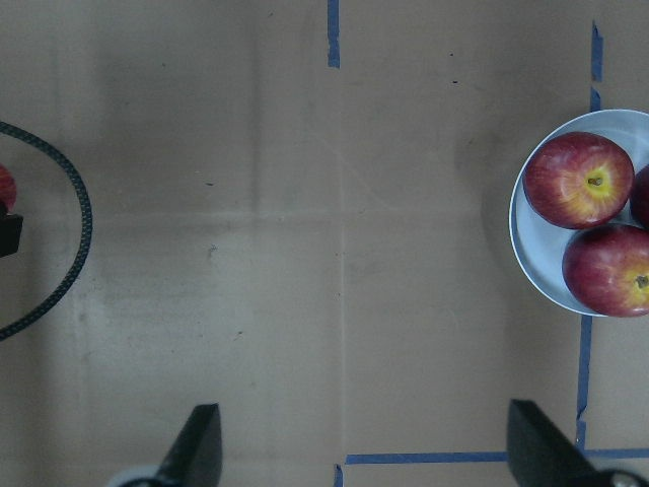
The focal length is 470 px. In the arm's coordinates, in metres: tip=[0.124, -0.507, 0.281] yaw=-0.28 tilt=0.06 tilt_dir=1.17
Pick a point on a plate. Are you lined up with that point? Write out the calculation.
Plate: at (539, 242)
Spot straight below the gripper: (340, 294)
Gap right in the picture ~ 0.181 m
Gap up in the picture ~ 0.045 m
Picture right, in the arm's axes = (cos(yaw), sin(yaw)) = (cos(-0.28), sin(-0.28)) = (0.961, -0.276)
Picture up, in the arm's axes = (-sin(yaw), cos(yaw)) = (0.276, 0.961)
Move = gap right * picture right + gap up * picture up = 0.181 * (0.961, -0.276) + 0.045 * (0.276, 0.961) = (0.186, -0.007) m
New position = tip + move = (0.124, -0.507) + (0.186, -0.007) = (0.310, -0.514) m
Distance to move = sqrt(0.186**2 + (-0.007)**2) = 0.186 m
Lined up (within 0.02 m)? 0.186 >= 0.02, so no
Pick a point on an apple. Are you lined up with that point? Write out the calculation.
Apple: at (578, 178)
Spot straight below the gripper: (340, 294)
Gap right in the picture ~ 0.183 m
Gap up in the picture ~ 0.096 m
Picture right, in the arm's axes = (cos(yaw), sin(yaw)) = (cos(-0.28), sin(-0.28)) = (0.961, -0.276)
Picture up, in the arm's axes = (-sin(yaw), cos(yaw)) = (0.276, 0.961)
Move = gap right * picture right + gap up * picture up = 0.183 * (0.961, -0.276) + 0.096 * (0.276, 0.961) = (0.202, 0.042) m
New position = tip + move = (0.124, -0.507) + (0.202, 0.042) = (0.326, -0.465) m
Distance to move = sqrt(0.202**2 + 0.042**2) = 0.206 m
Lined up (within 0.02 m)? 0.206 >= 0.02, so no
